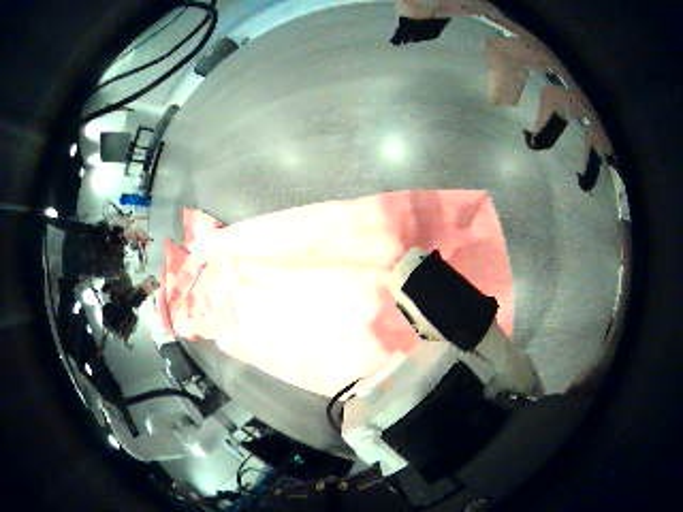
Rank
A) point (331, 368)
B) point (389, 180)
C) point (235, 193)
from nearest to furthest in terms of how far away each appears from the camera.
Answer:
point (389, 180)
point (331, 368)
point (235, 193)

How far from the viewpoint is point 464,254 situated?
11.0cm

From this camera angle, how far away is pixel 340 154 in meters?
0.146

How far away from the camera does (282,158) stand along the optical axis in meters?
0.171

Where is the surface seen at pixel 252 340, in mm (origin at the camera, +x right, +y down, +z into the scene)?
(-122, 131, 202)

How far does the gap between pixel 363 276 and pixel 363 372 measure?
0.110m

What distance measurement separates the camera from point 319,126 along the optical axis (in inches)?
5.98

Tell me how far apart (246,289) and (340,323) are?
0.135 meters

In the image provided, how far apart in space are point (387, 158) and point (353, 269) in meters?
0.107

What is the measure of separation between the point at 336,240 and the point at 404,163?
94mm

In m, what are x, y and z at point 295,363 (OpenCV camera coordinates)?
(-0.052, 0.146, 0.179)

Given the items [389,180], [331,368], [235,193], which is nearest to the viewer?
[389,180]

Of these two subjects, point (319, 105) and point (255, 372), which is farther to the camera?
point (255, 372)

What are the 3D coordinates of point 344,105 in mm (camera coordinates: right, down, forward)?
(10, -163, 139)

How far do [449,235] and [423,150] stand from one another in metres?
0.079

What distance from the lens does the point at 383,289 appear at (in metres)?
0.135

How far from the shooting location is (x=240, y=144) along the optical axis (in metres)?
0.202

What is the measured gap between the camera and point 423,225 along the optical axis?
4.76 inches

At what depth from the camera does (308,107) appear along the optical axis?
15.5cm

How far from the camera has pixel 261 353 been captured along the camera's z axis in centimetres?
20.0

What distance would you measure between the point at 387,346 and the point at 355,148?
0.639 feet
